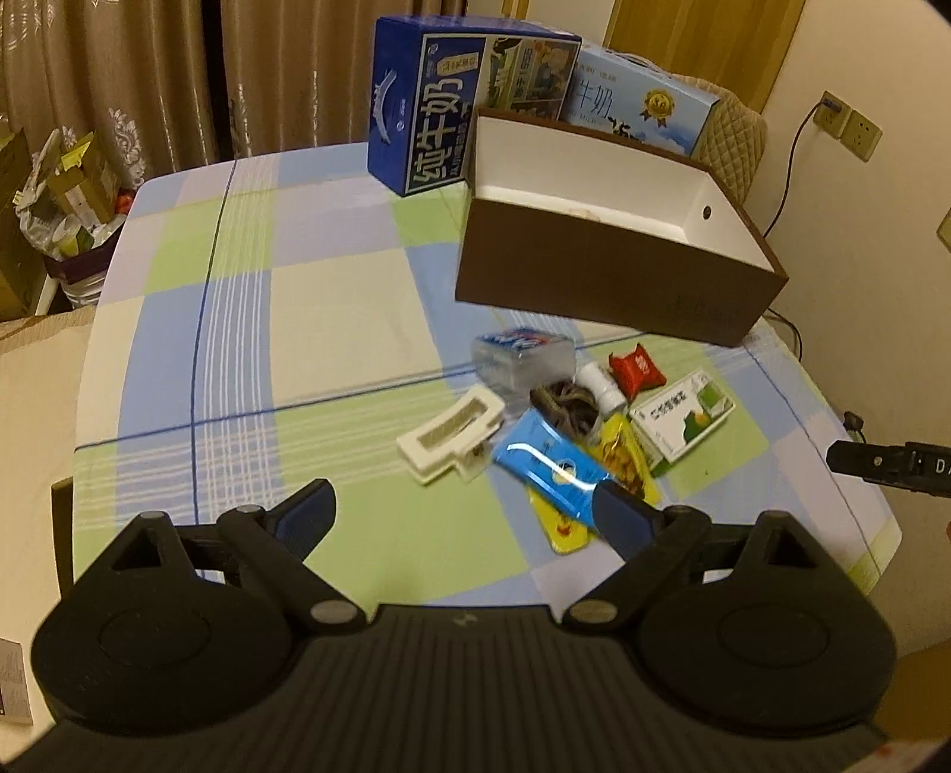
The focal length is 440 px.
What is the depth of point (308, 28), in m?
1.017
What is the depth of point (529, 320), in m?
0.433
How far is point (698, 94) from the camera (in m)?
0.488
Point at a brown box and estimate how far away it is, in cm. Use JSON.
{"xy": [613, 286], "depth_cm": 40.2}
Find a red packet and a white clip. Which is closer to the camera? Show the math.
Red packet: at (636, 370), depth ≈ 38.4 cm
White clip: at (452, 431), depth ≈ 32.9 cm
Compare the depths: 32.9 < 38.4
Closer: white clip
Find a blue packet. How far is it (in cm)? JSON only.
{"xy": [550, 467], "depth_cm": 31.5}
